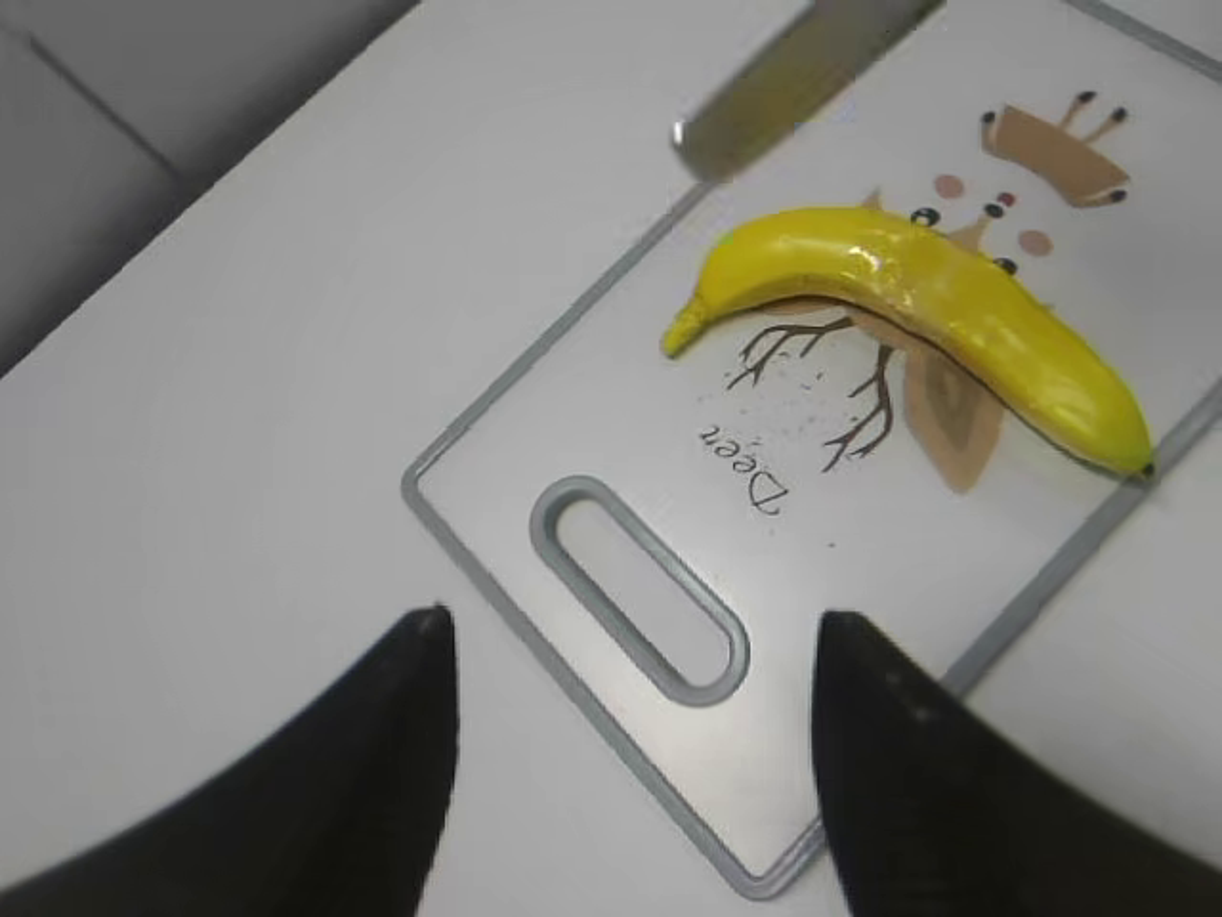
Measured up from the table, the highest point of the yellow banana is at 3.7 centimeters.
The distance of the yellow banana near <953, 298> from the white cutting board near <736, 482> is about 10.8 centimeters.
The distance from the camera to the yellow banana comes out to 35.1 centimeters.
